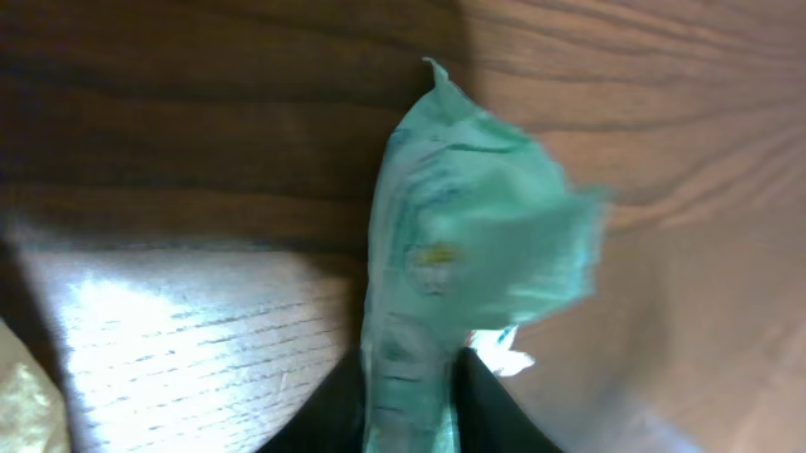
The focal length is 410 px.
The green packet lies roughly 3.9 centimetres from the fingertips.
